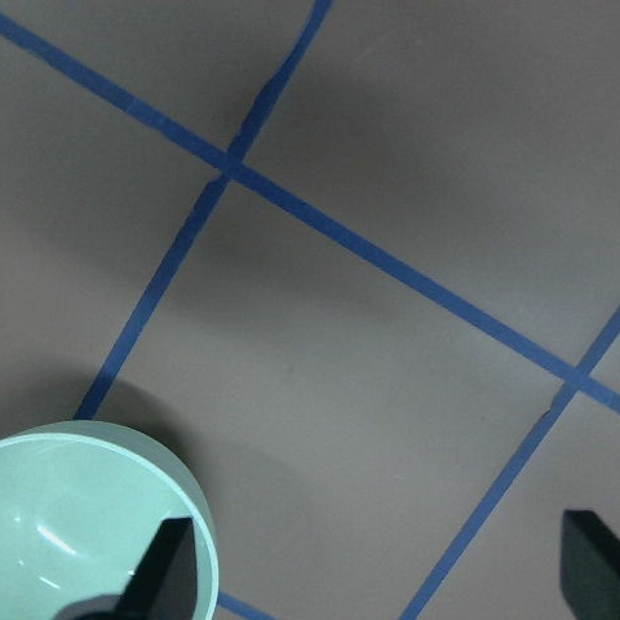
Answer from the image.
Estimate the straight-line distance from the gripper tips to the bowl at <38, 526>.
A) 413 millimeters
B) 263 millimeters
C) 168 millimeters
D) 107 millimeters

B

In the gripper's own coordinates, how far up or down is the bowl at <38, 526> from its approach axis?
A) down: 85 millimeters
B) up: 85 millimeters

A

